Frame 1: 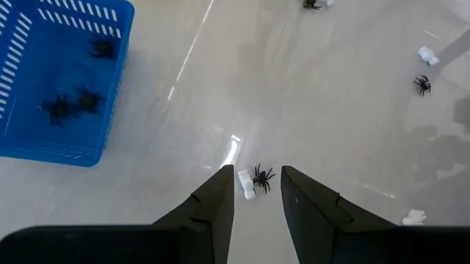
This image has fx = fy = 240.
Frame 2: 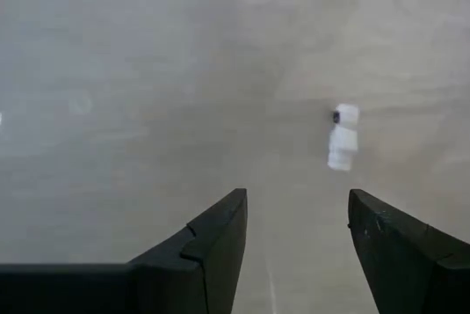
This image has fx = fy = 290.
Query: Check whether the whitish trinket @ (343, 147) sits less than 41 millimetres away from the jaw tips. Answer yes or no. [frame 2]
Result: no
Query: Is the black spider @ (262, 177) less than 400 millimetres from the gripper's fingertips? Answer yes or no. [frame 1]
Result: yes
